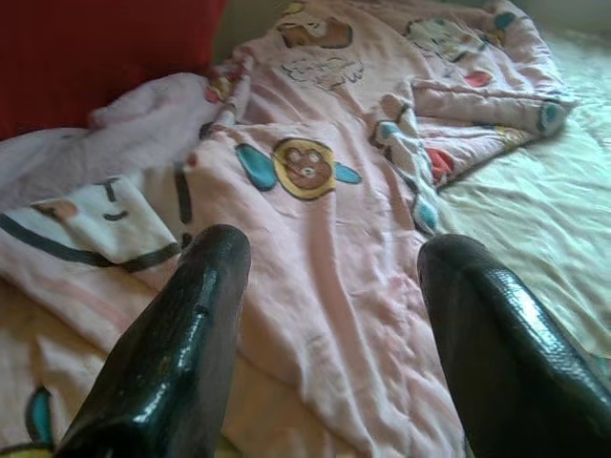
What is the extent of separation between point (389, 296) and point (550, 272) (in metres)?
0.221

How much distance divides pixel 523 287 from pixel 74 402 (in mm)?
253

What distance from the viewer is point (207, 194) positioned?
303mm

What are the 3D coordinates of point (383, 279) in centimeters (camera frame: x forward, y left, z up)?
(34.0, -7.0, -4.6)

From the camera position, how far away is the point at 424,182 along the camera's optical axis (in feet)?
1.441

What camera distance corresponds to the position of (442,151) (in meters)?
0.515

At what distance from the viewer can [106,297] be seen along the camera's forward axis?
0.838ft

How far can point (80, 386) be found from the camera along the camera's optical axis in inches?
9.03

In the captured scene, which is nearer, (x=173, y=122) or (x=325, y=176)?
(x=325, y=176)

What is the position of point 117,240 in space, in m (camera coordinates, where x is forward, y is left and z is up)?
(0.273, 0.133, -0.010)

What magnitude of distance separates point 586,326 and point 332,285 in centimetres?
27.0

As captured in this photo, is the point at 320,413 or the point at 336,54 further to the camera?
the point at 336,54

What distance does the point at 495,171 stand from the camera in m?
0.554

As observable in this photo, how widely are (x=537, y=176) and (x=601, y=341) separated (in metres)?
0.284

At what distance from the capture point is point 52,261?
9.92 inches

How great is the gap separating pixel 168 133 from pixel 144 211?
151 millimetres

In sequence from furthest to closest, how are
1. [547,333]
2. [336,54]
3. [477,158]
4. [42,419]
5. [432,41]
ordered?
1. [432,41]
2. [336,54]
3. [477,158]
4. [42,419]
5. [547,333]

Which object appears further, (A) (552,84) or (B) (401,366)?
(A) (552,84)

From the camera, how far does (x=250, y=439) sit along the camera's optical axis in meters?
0.254

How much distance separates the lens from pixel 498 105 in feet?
1.994

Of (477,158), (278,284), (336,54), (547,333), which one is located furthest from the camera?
(336,54)

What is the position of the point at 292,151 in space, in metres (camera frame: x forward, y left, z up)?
(0.376, 0.012, 0.075)

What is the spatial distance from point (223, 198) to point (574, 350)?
270 millimetres
